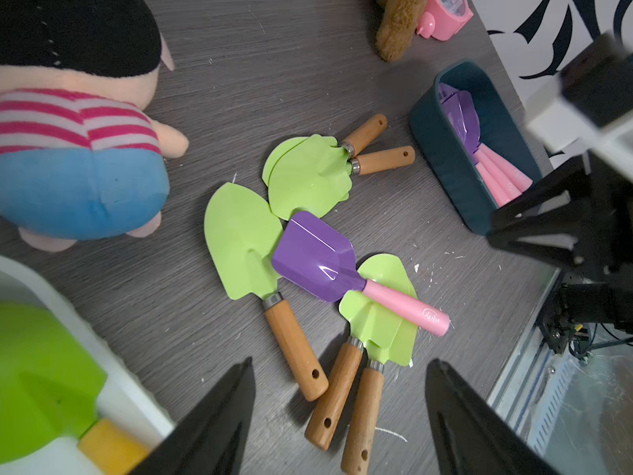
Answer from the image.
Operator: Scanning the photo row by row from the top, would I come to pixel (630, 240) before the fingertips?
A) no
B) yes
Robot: B)
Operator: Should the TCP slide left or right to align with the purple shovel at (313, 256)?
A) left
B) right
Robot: A)
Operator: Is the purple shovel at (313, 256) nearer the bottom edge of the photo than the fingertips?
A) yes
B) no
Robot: B)
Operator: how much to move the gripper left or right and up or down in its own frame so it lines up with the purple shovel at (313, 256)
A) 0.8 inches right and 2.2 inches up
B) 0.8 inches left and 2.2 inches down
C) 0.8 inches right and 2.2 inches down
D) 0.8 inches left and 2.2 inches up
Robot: B)
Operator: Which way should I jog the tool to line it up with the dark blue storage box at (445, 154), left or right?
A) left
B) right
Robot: B)
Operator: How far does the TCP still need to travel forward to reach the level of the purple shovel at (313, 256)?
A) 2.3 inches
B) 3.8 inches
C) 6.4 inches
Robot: C)
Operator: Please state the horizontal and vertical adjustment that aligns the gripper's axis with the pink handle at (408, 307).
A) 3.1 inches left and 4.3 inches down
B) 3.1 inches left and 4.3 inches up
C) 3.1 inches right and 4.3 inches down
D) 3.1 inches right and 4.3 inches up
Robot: C)
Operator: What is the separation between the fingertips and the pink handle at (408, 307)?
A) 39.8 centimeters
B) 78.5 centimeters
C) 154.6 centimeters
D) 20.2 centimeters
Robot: D)
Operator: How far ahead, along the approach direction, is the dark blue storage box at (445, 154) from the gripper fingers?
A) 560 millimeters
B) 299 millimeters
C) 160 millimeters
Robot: B)
